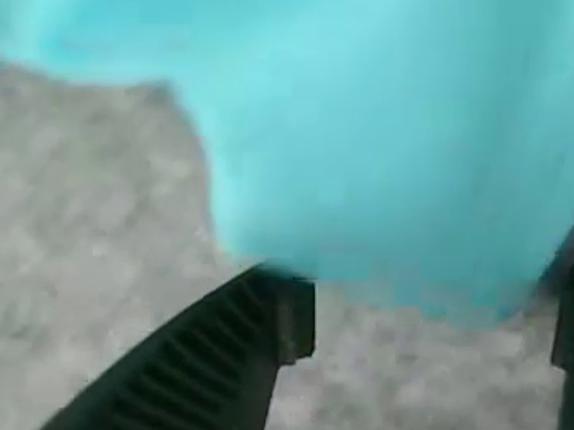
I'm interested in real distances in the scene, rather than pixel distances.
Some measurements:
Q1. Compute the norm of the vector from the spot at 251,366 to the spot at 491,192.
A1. ~4.7 centimetres.

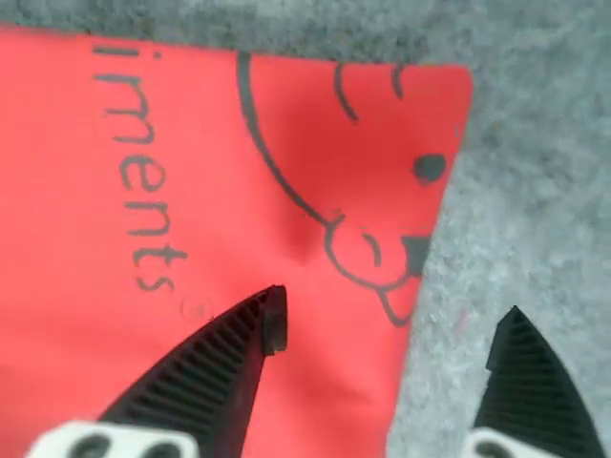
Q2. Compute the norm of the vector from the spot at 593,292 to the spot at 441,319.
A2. ~5.5 centimetres.

